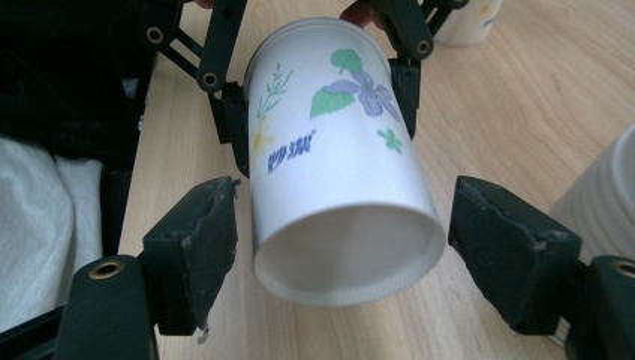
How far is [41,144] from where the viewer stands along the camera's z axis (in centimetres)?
29.2

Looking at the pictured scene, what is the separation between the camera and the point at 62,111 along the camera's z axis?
30.2 centimetres

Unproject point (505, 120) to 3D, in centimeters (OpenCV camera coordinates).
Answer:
(14.1, -4.4, 24.2)

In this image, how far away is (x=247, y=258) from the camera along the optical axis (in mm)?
209

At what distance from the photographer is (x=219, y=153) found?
26.5cm

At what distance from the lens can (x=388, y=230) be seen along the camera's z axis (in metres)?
0.08

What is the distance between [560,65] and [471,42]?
0.07 metres

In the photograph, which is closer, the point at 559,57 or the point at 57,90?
the point at 559,57

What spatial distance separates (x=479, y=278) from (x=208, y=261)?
6.9 centimetres

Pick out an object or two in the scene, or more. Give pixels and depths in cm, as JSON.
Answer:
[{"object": "ribbed cup", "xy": [604, 203], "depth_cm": 10.7}]

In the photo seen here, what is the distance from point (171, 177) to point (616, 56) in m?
0.37

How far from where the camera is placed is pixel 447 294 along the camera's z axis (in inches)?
7.07

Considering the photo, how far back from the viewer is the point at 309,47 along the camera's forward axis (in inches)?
3.97

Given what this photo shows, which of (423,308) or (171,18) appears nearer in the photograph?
(171,18)

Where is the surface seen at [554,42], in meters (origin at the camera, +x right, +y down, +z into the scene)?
(0.209, -0.120, 0.284)

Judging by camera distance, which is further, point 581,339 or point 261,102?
point 261,102

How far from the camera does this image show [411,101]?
0.469 ft

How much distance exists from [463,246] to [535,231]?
2.7 centimetres
